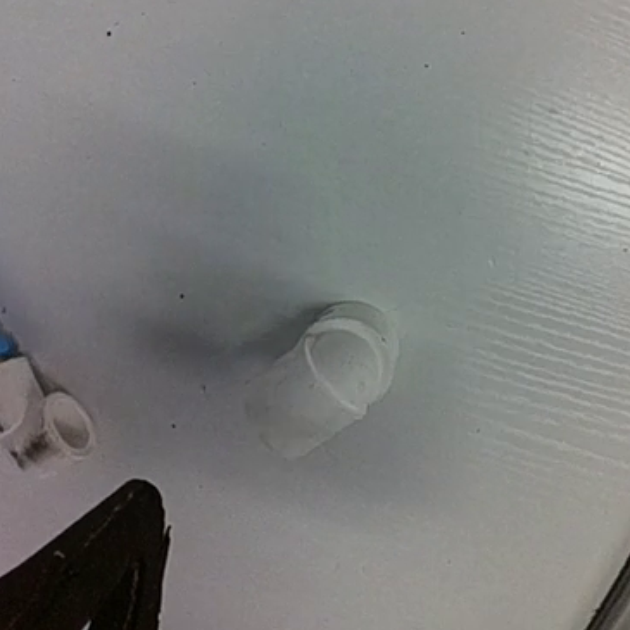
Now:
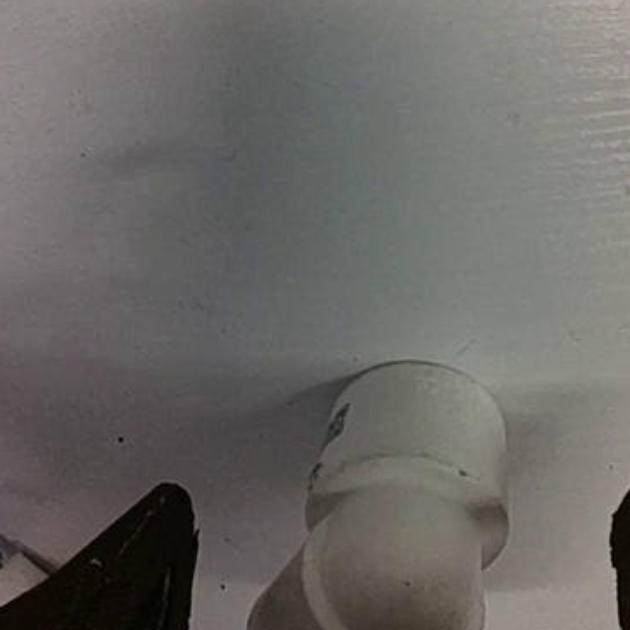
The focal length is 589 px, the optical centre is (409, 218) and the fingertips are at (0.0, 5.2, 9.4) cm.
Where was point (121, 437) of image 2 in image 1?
[183, 295]
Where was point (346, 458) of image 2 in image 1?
[332, 318]
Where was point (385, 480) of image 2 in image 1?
[349, 329]
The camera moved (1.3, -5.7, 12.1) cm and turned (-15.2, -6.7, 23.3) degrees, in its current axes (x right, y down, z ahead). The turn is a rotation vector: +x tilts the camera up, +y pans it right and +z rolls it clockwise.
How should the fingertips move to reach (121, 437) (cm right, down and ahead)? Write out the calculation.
Same point in image 1: (183, 295)
Lens distortion: large, but it has little effect on this depth
Without the rotation = (183, 295) rotated by (15.2, 6.7, -23.3) degrees = (276, 208)
Shift in y = 208 - 437 = -229 px
Pixels from centre = 208 - 218 = -10 px
Depth = (focal length * move down - pixels from centre * move ahead) / shift = (589 * (-5.7) - (-10) * 12.1) / (-229) = (-3357.3 - (-121)) / (-229) = -3236.3 / (-229) = 14.1 cm
Right of the camera ~ -7.9 cm
Down from the camera ~ 6.0 cm
Offset = (right, down, depth) - fingertips = (-7.9, 6.0, 14.1) - (0.0, 5.2, 9.4) = (-7.9, 0.8, 4.7) cm
Would closing now pinch that exact spot? no
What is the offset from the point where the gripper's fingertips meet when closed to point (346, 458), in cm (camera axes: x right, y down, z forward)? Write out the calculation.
Same point in image 1: (332, 318)
Lens distortion: large, but it has little effect on this depth
Without the rotation = (332, 318) rotated by (15.2, 6.7, -23.3) degrees = (414, 173)
Shift in y = 173 - 458 = -285 px
Pixels from centre = 173 - 218 = -45 px
Depth = (focal length * move down - pixels from centre * move ahead) / shift = (589 * (-5.7) - (-45) * 12.1) / (-285) = (-3357.3 - (-544.5)) / (-285) = -2812.8 / (-285) = 9.9 cm
Right of the camera ~ -1.1 cm
Down from the camera ~ 4.3 cm
Offset = (right, down, depth) - fingertips = (-1.1, 4.3, 9.9) - (0.0, 5.2, 9.4) = (-1.1, -0.9, 0.5) cm
Would closing now pinch that exact spot? maybe
